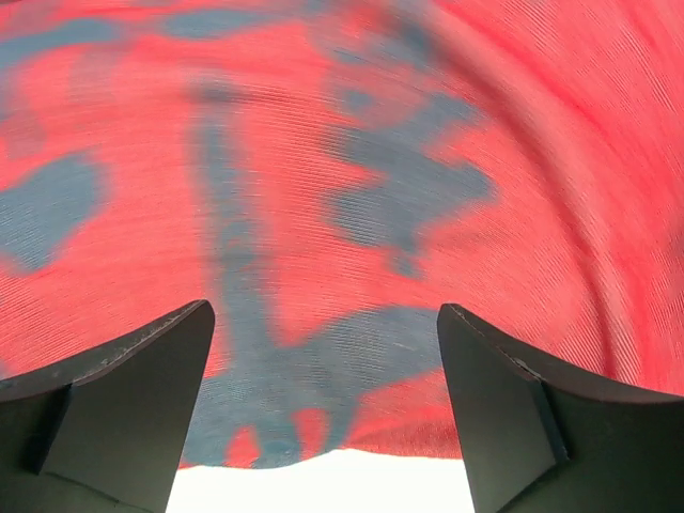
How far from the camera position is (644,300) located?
8.10 inches

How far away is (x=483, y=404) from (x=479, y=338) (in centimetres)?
1.6

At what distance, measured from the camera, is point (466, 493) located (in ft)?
1.175

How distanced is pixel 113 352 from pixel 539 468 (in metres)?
0.091

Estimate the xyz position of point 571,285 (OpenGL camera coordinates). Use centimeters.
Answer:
(11.7, -1.1, -20.7)

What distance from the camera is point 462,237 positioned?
0.687 feet

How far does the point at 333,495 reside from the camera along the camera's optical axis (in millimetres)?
365

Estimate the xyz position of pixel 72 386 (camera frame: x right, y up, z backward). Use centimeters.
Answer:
(-4.8, -2.2, -7.4)

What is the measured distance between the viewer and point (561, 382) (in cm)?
7.6

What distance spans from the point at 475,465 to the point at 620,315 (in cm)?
14.6

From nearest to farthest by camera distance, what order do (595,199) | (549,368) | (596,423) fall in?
(596,423)
(549,368)
(595,199)

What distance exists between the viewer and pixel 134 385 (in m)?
0.095

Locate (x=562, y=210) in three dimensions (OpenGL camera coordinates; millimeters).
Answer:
(112, 27, -206)

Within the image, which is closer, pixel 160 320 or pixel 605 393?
pixel 605 393

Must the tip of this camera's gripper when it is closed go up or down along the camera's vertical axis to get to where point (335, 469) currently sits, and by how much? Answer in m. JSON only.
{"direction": "down", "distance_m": 0.164}

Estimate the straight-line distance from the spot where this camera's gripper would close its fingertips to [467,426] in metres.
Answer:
0.061

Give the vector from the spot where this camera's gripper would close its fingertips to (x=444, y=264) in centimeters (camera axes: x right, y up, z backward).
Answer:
(5.9, 1.6, -6.1)

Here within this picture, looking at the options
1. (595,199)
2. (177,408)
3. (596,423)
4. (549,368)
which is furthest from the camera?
(595,199)

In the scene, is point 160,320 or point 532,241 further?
point 532,241

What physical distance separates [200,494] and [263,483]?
5.9 centimetres

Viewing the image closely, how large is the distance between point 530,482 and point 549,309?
0.150m

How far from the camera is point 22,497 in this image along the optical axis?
67mm

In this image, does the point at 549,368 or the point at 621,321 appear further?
the point at 621,321

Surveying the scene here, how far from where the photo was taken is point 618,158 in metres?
0.204

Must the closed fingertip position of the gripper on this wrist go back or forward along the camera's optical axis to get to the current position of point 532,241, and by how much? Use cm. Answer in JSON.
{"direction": "forward", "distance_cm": 5.9}

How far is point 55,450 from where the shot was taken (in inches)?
2.72

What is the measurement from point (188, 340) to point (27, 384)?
0.054m
